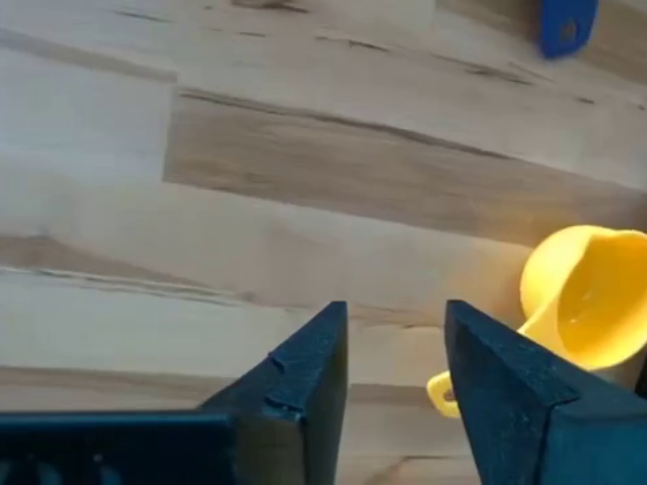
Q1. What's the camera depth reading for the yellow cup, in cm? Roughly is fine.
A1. 23 cm

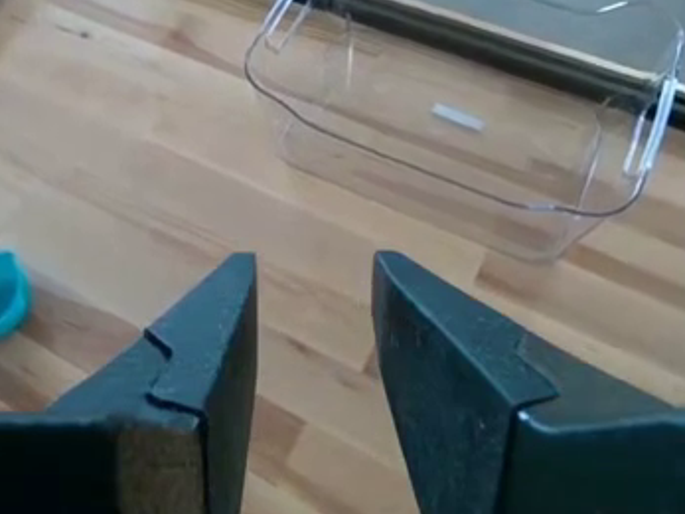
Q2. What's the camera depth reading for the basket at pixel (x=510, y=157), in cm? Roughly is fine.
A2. 49 cm

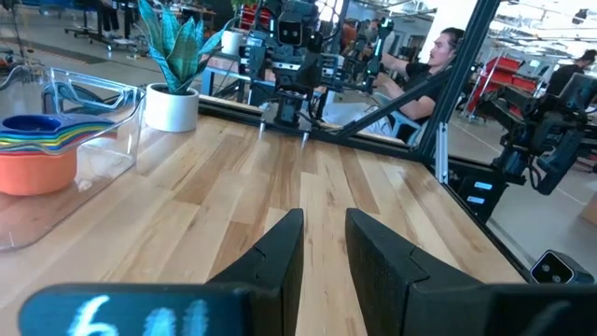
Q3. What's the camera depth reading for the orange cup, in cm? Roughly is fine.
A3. 33 cm

